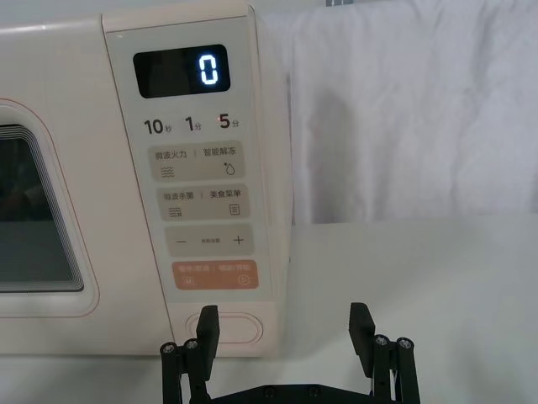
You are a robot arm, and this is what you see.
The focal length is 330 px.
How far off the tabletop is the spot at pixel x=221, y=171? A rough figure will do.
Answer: 16 cm
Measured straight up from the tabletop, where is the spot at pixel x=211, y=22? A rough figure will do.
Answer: 24 cm
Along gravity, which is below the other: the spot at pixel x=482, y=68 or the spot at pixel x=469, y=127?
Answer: the spot at pixel x=469, y=127
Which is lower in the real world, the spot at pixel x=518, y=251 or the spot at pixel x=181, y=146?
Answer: the spot at pixel x=518, y=251
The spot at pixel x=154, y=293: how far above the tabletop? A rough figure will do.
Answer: 7 cm
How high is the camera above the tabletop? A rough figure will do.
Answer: 22 cm
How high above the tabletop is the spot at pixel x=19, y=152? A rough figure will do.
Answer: 18 cm
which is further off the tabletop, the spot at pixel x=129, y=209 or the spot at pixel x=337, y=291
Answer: the spot at pixel x=129, y=209
